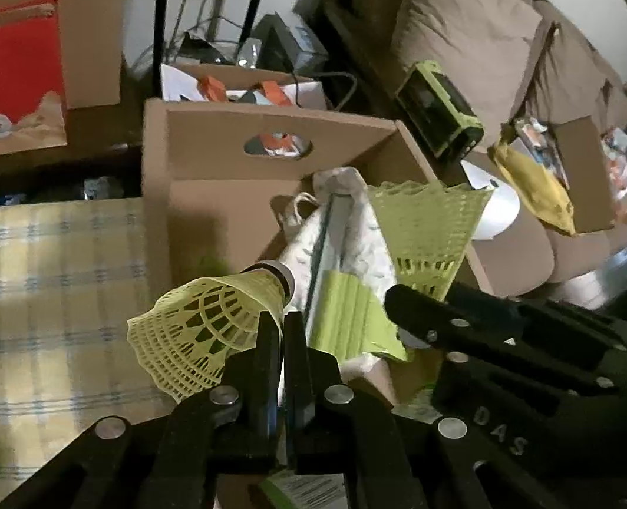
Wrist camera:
(1) Tell me how much more distant the spot at pixel [113, 36] is than the yellow plastic shuttlecock seen at [205, 331]. (Unit: cm)
Solution: 26.7 cm.
(2) Depth estimate for the spot at pixel [319, 365], please. (Unit: cm)
Solution: 9.9 cm.
(3) Compute the depth of the spot at pixel [171, 480] in camera coordinates. (Unit: cm)
Solution: 5.3 cm.
(4) From where this photo was taken, how far away is the spot at pixel [23, 184]? (Unit: cm)
Solution: 44.4 cm.
(5) I'm checking: the spot at pixel [195, 75] further than 40 cm from the camera?
Solution: Yes.
